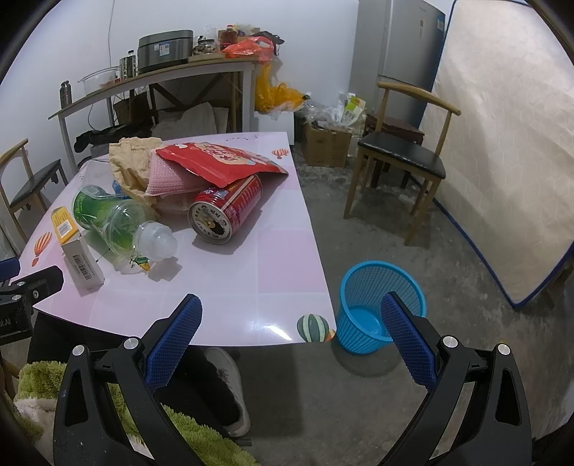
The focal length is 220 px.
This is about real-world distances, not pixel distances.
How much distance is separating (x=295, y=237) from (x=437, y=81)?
69.69 inches

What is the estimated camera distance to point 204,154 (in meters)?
0.263

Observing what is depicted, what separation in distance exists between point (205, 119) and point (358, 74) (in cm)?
137.3

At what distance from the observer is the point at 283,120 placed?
154.3 centimetres

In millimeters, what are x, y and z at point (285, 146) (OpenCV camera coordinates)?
(-18, -215, 501)

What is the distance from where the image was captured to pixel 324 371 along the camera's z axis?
0.573m

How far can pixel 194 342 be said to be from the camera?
0.539 feet

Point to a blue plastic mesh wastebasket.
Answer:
(377, 301)

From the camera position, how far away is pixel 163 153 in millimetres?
246

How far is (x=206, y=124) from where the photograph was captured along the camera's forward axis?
123.1 centimetres

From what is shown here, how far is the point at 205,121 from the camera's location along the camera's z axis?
1.222 meters

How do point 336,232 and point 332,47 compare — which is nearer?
point 336,232

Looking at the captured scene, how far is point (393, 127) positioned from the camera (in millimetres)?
1070

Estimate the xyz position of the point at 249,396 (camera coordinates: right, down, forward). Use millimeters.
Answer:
(-123, 460, 498)

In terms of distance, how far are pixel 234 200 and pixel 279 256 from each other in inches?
3.15

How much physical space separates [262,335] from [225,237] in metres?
0.120

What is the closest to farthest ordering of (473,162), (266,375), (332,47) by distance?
1. (266,375)
2. (473,162)
3. (332,47)

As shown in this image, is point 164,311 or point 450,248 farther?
point 450,248
